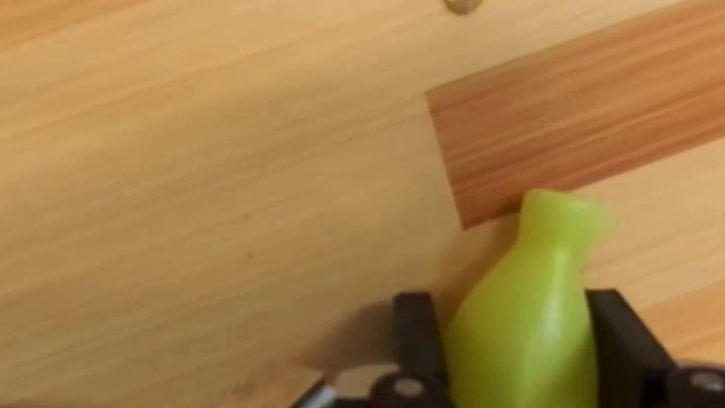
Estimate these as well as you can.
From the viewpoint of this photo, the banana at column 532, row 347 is 6.0 inches away.
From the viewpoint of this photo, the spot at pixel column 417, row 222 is 6.9 inches away.
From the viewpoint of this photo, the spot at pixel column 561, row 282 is 6.2 inches away.
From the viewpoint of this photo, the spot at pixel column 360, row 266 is 6.9 inches away.
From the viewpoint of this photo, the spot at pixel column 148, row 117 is 6.4 inches away.
